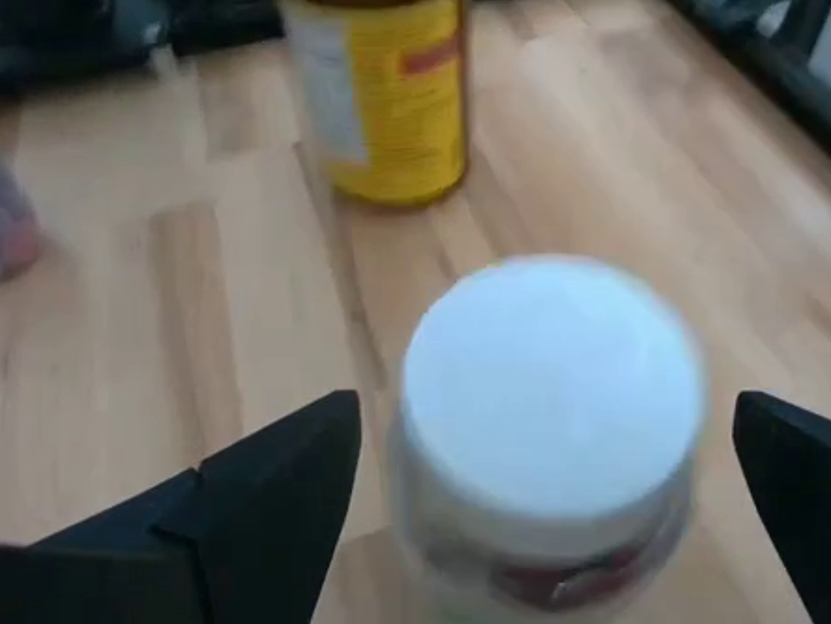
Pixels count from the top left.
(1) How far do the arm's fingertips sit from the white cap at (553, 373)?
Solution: 1.2 centimeters.
